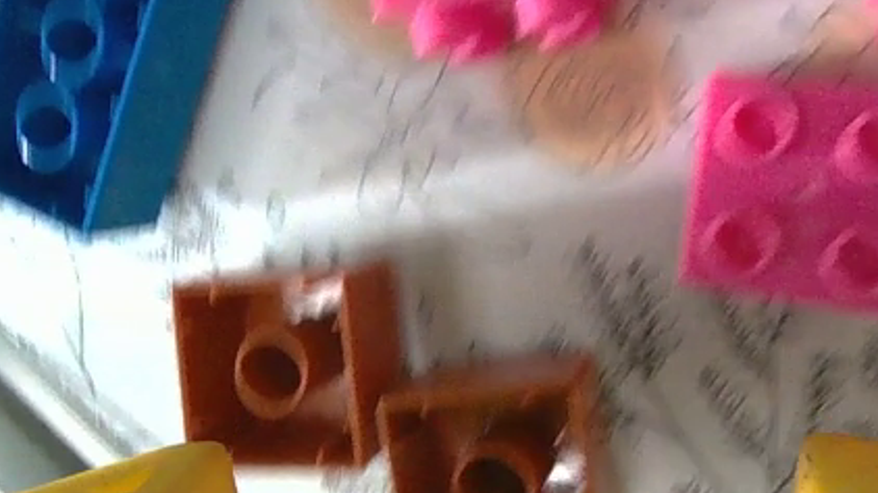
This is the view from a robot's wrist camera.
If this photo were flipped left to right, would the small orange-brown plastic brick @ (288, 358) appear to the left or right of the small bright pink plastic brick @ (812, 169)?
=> right
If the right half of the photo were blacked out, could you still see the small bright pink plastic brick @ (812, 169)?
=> no
